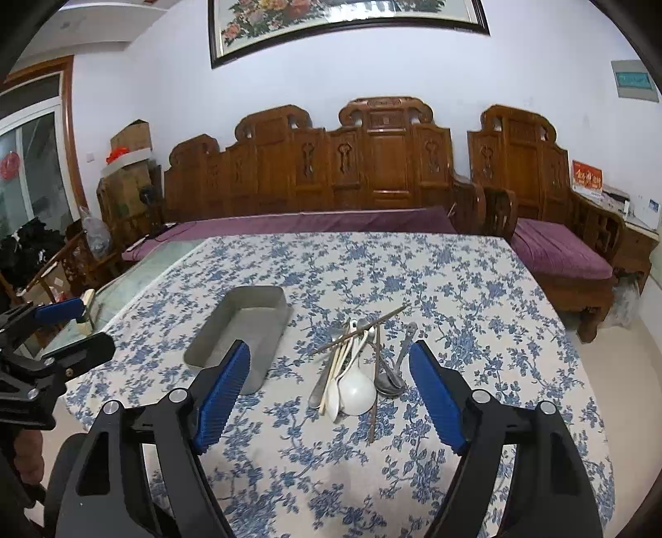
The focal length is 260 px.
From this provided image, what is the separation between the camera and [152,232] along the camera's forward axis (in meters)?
1.585

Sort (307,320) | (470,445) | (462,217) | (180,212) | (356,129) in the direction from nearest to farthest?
1. (470,445)
2. (307,320)
3. (462,217)
4. (356,129)
5. (180,212)

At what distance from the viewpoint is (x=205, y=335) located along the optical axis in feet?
1.288

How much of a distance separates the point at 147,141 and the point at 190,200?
0.818 meters

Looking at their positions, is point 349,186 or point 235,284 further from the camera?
point 349,186

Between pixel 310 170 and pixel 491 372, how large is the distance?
1.376 metres

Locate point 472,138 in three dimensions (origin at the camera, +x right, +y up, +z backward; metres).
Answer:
(0.780, 0.768, -1.078)

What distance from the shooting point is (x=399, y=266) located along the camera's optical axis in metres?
0.593

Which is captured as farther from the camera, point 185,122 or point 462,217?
point 185,122

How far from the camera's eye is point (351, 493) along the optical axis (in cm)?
20.1

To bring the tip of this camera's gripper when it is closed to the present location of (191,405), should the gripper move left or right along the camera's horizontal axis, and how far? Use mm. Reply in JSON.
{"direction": "left", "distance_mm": 47}

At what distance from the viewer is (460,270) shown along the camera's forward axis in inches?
21.53

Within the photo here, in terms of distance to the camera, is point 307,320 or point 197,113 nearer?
point 307,320

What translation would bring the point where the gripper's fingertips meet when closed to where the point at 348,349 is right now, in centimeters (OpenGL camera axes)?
(2.8, -7.1, -25.5)

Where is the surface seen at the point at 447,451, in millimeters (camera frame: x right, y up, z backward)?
(138, -201, -225)

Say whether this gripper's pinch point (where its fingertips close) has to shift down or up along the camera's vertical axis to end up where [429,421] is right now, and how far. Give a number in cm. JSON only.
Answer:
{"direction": "down", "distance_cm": 14.0}

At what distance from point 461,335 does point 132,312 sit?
77.4 cm

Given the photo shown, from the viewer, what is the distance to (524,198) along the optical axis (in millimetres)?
1074

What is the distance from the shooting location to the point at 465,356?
13.40 inches

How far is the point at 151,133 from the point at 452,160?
2.373 m

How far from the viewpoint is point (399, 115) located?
114.2 centimetres

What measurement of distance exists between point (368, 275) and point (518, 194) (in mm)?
1189

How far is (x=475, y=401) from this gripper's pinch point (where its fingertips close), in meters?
0.078

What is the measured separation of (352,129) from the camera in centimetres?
124.9

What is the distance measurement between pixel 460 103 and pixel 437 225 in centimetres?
76.5

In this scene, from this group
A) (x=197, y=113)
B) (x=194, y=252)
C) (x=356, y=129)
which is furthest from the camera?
(x=197, y=113)

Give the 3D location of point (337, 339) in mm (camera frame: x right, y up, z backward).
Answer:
(13, -97, -400)
